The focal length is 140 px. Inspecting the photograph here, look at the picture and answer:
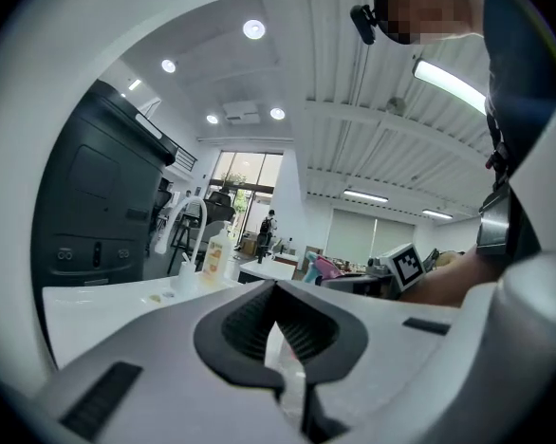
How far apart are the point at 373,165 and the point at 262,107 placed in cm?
410.4

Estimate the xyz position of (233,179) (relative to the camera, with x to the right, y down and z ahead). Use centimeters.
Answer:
(-202.1, -192.7, 619.7)

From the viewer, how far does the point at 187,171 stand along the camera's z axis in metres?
5.842

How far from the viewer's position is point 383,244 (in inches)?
179.04

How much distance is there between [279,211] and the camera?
5494 millimetres

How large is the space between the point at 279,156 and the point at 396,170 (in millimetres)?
4725

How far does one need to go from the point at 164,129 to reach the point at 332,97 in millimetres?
5979

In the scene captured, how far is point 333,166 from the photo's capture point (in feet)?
10.203

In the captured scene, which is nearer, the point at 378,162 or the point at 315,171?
the point at 378,162

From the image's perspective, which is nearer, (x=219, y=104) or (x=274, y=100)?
(x=274, y=100)

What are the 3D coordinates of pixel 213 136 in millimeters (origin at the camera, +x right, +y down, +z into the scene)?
(-3107, -4084, 5791)

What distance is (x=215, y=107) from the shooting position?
4.327 metres

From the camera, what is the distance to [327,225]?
16.857 ft

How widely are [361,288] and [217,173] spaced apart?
7319 millimetres

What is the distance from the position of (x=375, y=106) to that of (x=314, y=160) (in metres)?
1.832

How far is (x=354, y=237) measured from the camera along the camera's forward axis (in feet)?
15.978

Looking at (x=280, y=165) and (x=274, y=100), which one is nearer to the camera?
(x=274, y=100)

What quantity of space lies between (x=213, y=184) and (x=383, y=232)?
7.460 m

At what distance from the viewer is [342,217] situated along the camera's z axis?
5052 millimetres

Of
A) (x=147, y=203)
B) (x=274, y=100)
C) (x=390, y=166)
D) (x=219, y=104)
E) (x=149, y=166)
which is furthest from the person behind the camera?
(x=219, y=104)

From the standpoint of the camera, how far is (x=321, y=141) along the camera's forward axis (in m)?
2.378

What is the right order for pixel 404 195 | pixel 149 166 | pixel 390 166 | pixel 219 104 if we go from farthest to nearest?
pixel 219 104, pixel 404 195, pixel 390 166, pixel 149 166

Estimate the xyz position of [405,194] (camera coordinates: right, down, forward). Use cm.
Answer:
(337.0, -69.4, 300.6)
